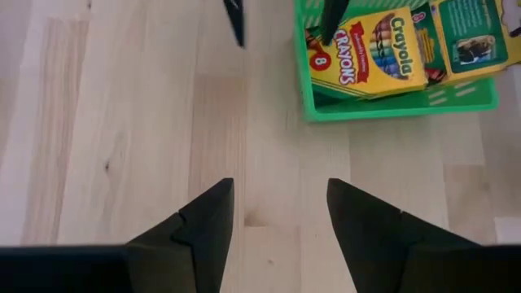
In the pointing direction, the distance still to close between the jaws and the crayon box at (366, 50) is 5.5 in.
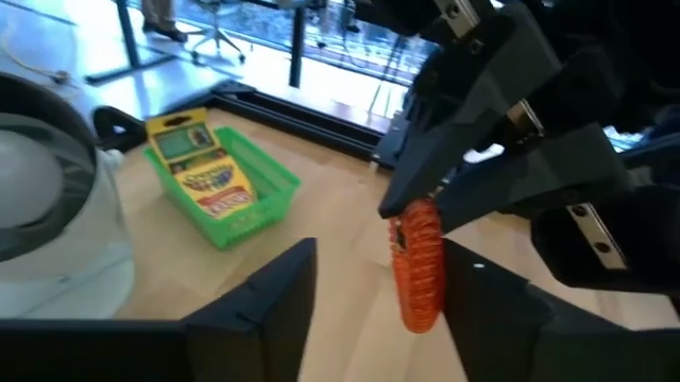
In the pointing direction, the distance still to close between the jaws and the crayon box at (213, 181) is 10.8 in.
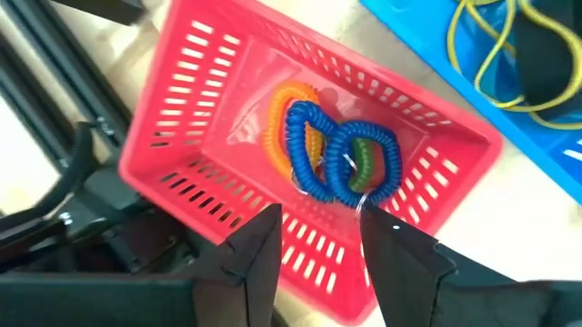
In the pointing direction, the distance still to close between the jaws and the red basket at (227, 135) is 4.0 in.
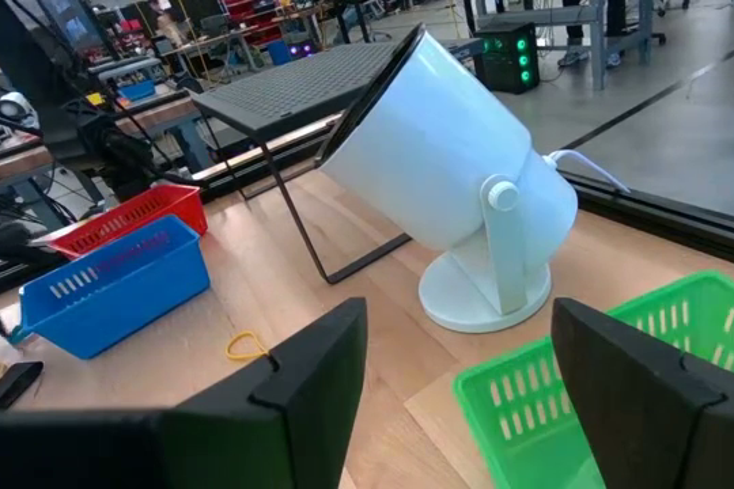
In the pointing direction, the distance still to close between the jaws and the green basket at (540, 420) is 3.6 in.
